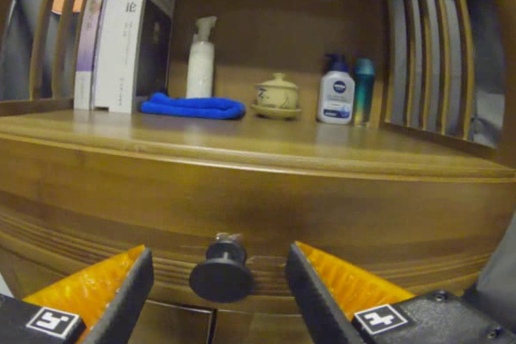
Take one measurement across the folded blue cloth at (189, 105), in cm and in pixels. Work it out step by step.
Actual span ~ 14.3 cm
Endpoints: (143, 102), (245, 110)
Span in the image = sqrt((245 - 143)**2 + (110 - 102)**2) = 102 px
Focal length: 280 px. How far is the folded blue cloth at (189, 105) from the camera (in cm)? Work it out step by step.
Distance = focal length * actual span / span in the image = 280 * 14.3 / 102 = 39.3 cm
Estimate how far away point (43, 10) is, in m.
0.274
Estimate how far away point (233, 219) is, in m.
0.176
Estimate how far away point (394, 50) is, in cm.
42.7
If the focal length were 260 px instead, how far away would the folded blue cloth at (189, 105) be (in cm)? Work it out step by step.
Distance = focal length * actual span / span in the image = 260 * 14.3 / 102 = 36.5 cm
